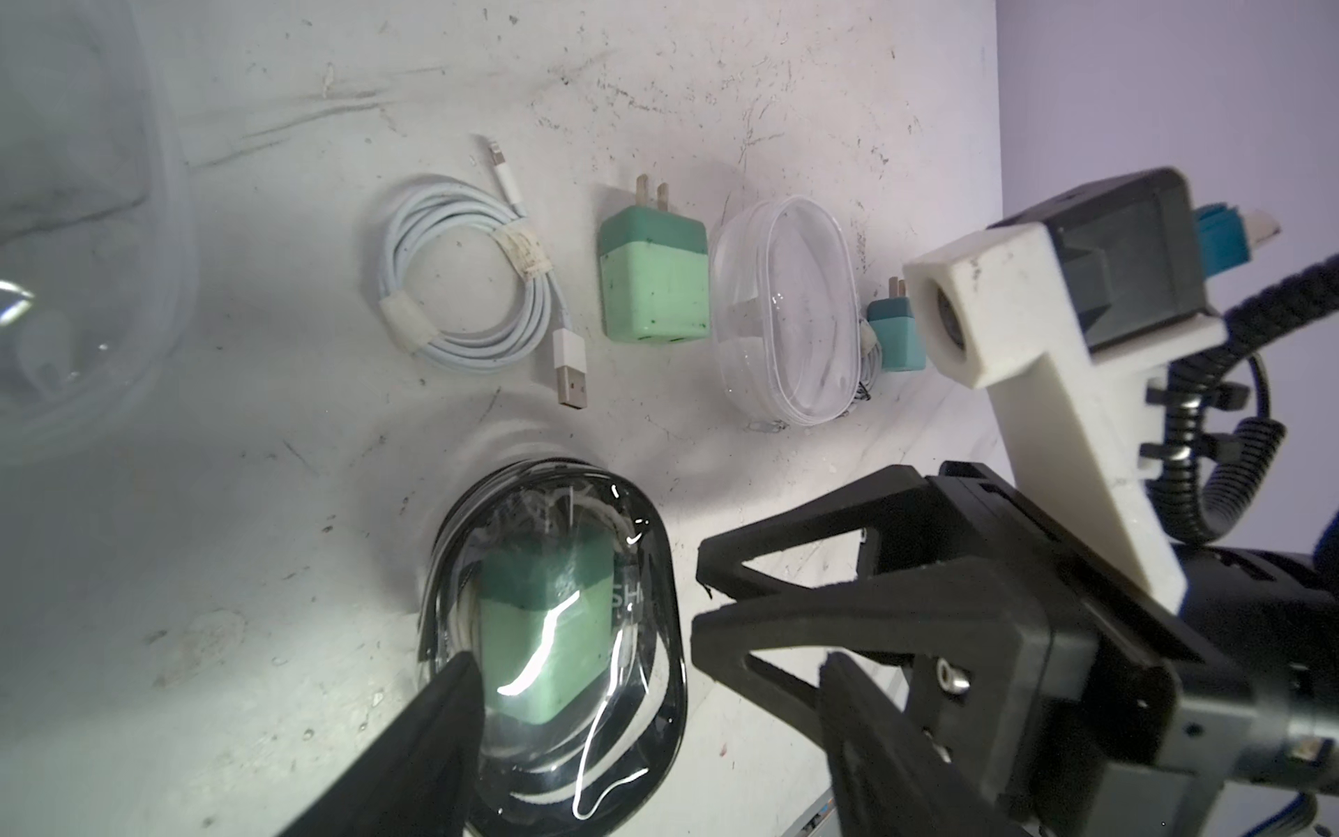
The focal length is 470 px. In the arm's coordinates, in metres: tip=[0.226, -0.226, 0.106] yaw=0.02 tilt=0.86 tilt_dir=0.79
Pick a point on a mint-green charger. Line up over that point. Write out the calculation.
Mint-green charger: pixel (542, 637)
Going straight down, the gripper lands at: (551, 619)
Error right in the picture ≈ -0.002 m
Error up in the picture ≈ -0.004 m
Picture right, in the arm's axes = (cos(yaw), sin(yaw)) = (cos(0.02), sin(0.02)) = (1.000, 0.020)
Picture up, in the arm's axes = (-sin(yaw), cos(yaw)) = (-0.020, 1.000)
Move = error right * picture right + error up * picture up = -0.002 * (1.000, 0.020) + (-0.004) * (-0.020, 1.000) = (-0.002, -0.004) m
Target = tip + move = (0.226, -0.226) + (-0.002, -0.004) = (0.224, -0.230) m
Distance to move = sqrt((-0.002)^2 + (-0.004)^2) = 0.004 m
Already lined up (within 0.02 m)? 0.004 < 0.02, so yes
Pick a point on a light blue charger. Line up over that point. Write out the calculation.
Light blue charger: pixel (895, 340)
Going straight down, the gripper lands at: (551, 619)
Error right in the picture ≈ 0.264 m
Error up in the picture ≈ 0.117 m
Picture right, in the arm's axes = (cos(yaw), sin(yaw)) = (cos(0.02), sin(0.02)) = (1.000, 0.020)
Picture up, in the arm's axes = (-sin(yaw), cos(yaw)) = (-0.020, 1.000)
Move = error right * picture right + error up * picture up = 0.264 * (1.000, 0.020) + 0.117 * (-0.020, 1.000) = (0.262, 0.122) m
Target = tip + move = (0.226, -0.226) + (0.262, 0.122) = (0.488, -0.104) m
Distance to move = sqrt(0.262^2 + 0.122^2) = 0.289 m
Already lined up (within 0.02 m)? 0.289 >= 0.02, so no
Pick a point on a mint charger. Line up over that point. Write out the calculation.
Mint charger: pixel (653, 283)
Going straight down, the gripper lands at: (551, 619)
Error right in the picture ≈ 0.046 m
Error up in the picture ≈ 0.104 m
Picture right, in the arm's axes = (cos(yaw), sin(yaw)) = (cos(0.02), sin(0.02)) = (1.000, 0.020)
Picture up, in the arm's axes = (-sin(yaw), cos(yaw)) = (-0.020, 1.000)
Move = error right * picture right + error up * picture up = 0.046 * (1.000, 0.020) + 0.104 * (-0.020, 1.000) = (0.044, 0.105) m
Target = tip + move = (0.226, -0.226) + (0.044, 0.105) = (0.270, -0.121) m
Distance to move = sqrt(0.044^2 + 0.105^2) = 0.114 m
Already lined up (within 0.02 m)? 0.114 >= 0.02, so no
